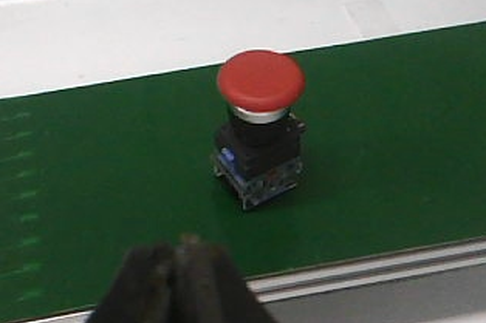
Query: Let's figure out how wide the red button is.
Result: 3.8 centimeters
